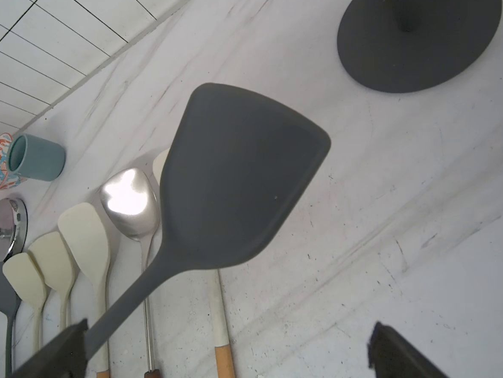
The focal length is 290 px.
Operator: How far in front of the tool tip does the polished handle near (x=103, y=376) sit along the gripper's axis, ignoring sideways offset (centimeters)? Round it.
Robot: Around 17cm.
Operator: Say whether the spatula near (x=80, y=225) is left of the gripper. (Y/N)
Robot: Y.
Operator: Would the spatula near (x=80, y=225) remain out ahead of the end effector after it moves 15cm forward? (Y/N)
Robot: Y.
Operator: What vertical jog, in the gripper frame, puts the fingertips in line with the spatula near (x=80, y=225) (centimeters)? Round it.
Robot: Down: 17cm.
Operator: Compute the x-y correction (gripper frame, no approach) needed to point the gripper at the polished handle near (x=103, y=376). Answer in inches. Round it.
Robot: Left: 7in / down: 12in.
